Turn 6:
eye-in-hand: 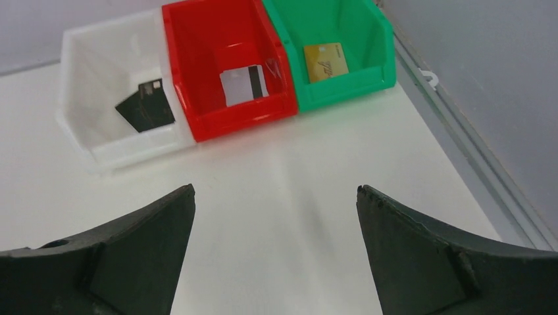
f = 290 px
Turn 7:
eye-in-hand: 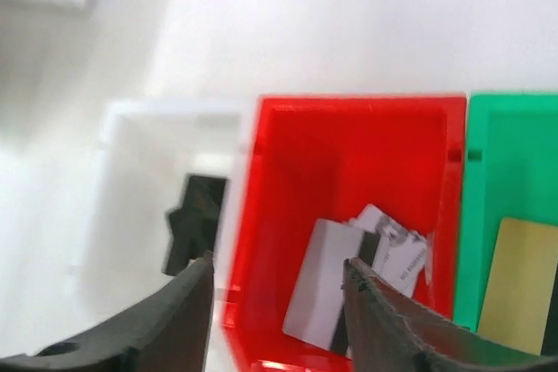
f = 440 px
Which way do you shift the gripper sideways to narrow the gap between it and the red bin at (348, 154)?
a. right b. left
a. right
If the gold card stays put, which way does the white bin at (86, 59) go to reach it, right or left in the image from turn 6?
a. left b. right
b. right
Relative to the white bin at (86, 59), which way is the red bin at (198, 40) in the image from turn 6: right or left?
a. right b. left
a. right
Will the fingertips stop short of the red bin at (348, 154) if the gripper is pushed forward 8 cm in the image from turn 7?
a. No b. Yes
b. Yes
